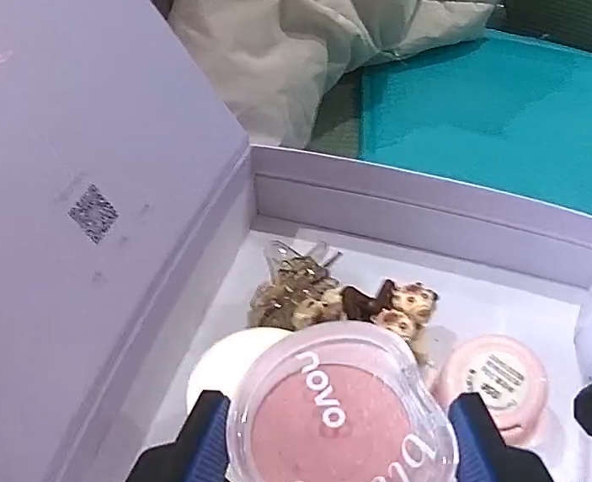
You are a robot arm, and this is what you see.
Q: Find the depth of point (525, 77). Roughly is fine.
A: 47 centimetres, roughly.
Q: Depth reading at the open white box @ (443, 217)? Roughly is fine.
A: 28 centimetres, roughly.
Q: Would point (102, 54) be more than 40 centimetres from the camera in this shot?
A: No
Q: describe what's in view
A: A gripper is at a round pink compact over an open pale lilac box that also holds small clips, a pink-lidded jar and a white round item, with a teal object and pale fabric behind.
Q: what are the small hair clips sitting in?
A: an open pale lilac box
Q: Check which of the small pink jar @ (498, 386) and the round pink blush compact @ (346, 434) is farther from the camera.
A: The small pink jar is the more distant one.
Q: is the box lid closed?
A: No, the lid is open.
